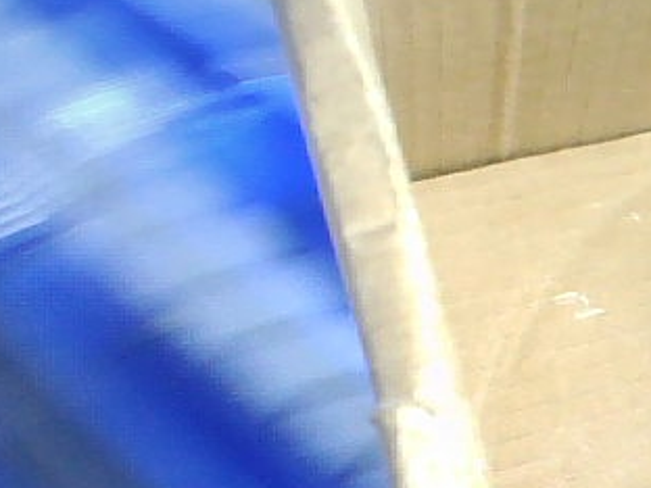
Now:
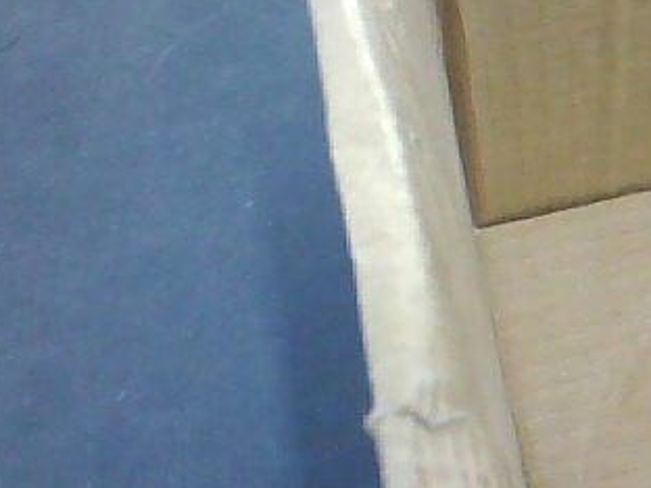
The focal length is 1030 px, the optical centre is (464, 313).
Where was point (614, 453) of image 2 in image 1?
[509, 417]
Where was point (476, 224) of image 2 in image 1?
hidden
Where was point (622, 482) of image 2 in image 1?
[518, 446]
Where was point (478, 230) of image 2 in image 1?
hidden
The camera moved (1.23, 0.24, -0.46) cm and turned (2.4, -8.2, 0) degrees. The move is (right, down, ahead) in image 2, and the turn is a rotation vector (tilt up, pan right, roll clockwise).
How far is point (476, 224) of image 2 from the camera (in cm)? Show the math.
Same point in image 1: hidden, so can't triangulate
Depth by eye ≈ 33.9 cm
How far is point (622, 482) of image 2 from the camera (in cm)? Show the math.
Same point in image 1: (518, 446)
Lens distortion: small
Corrected for the turn = (518, 446) rotated by (-2.4, 8.2, 0) degrees = (669, 493)
Parallax in x = 669 - 622 = 47 px
Pixels from centre = 669 - 464 = 205 px
Depth = (focal length × move right - pixels from centre × move ahead) / parallax = (1030 × 1.23 - 205 × (-0.46)) / 47 = (1266.9 - (-94.3)) / 47 = 1361.2 / 47 = 29.0 cm
